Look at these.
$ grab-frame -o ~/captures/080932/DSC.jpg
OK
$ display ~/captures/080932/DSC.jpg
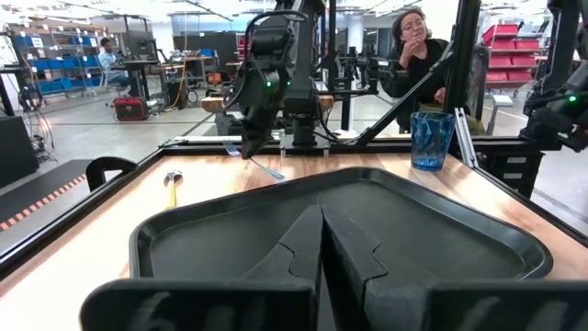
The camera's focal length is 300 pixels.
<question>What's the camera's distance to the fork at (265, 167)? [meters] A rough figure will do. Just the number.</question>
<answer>0.68</answer>
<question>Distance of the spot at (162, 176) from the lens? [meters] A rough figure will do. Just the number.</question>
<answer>0.65</answer>
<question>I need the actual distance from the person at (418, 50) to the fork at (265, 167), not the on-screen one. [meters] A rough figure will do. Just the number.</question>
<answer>1.24</answer>
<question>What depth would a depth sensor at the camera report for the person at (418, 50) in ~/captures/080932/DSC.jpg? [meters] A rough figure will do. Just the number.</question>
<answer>1.51</answer>
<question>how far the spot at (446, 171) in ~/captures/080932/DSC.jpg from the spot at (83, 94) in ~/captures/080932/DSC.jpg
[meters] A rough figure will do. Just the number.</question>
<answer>6.58</answer>
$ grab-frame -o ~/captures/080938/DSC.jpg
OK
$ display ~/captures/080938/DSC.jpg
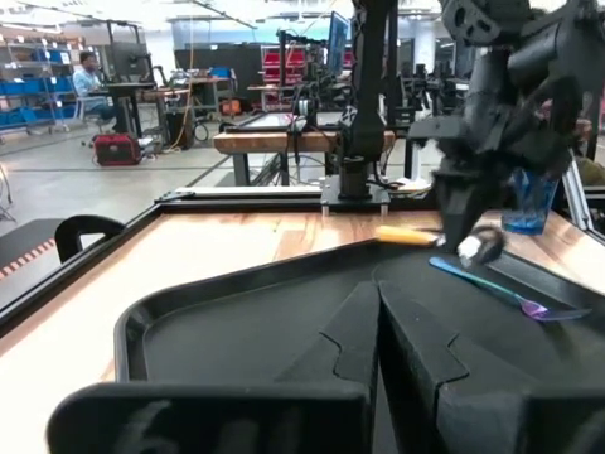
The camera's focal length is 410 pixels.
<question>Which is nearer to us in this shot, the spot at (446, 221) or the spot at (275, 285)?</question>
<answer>spot at (446, 221)</answer>
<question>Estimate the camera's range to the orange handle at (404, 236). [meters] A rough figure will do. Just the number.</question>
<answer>0.59</answer>
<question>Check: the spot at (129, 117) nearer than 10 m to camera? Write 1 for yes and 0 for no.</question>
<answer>1</answer>
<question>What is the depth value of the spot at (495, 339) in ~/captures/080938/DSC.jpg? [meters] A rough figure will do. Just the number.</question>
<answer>0.37</answer>
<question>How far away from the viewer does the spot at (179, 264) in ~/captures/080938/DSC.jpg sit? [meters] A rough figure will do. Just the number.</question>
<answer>0.59</answer>
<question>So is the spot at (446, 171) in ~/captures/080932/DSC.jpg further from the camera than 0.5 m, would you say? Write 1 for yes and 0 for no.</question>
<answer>1</answer>
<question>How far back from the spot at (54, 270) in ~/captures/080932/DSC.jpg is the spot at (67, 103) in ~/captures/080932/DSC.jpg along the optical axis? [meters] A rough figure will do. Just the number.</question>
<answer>4.97</answer>
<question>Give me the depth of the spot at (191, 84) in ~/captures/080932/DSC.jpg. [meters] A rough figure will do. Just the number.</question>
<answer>5.35</answer>
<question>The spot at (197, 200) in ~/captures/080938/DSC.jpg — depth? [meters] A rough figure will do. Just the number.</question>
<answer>0.82</answer>
